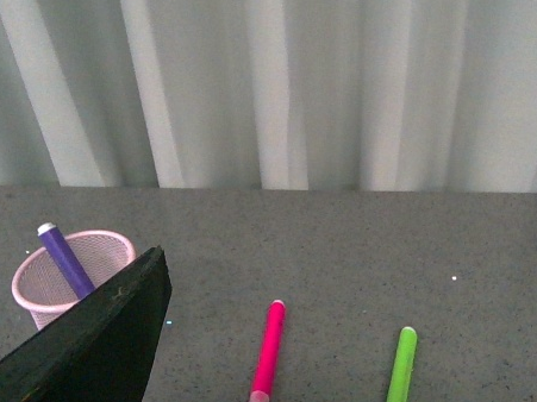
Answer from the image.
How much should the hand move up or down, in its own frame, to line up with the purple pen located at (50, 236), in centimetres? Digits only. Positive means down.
19
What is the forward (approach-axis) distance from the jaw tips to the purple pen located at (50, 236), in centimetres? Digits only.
23
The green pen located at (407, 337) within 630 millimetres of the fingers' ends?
yes
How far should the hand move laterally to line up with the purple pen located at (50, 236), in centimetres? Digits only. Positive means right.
-23
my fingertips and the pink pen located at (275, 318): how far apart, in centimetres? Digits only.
37
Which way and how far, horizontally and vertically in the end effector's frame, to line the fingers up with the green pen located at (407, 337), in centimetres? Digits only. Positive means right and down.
[7, 28]
